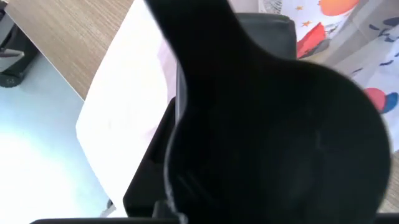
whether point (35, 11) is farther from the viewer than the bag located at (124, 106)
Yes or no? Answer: yes
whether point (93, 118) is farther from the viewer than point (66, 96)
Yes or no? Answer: no
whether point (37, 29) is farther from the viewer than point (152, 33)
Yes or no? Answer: yes
